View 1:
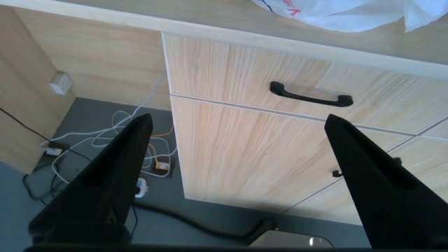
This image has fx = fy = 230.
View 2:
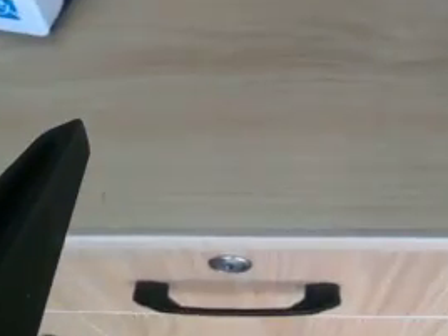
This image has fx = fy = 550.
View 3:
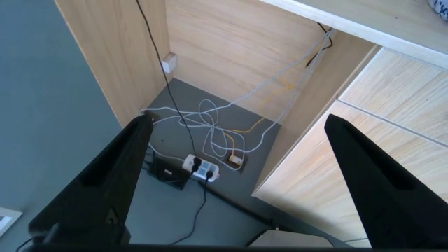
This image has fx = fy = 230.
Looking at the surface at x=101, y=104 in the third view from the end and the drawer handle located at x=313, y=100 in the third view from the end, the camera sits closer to the drawer handle located at x=313, y=100 in the third view from the end.
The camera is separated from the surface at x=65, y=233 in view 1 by 6.5 centimetres.
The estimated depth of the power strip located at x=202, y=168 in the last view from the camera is 108.8 centimetres.
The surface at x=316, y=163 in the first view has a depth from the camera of 56.8 centimetres.
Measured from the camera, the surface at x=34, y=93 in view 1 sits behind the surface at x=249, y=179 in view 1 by 24.8 centimetres.
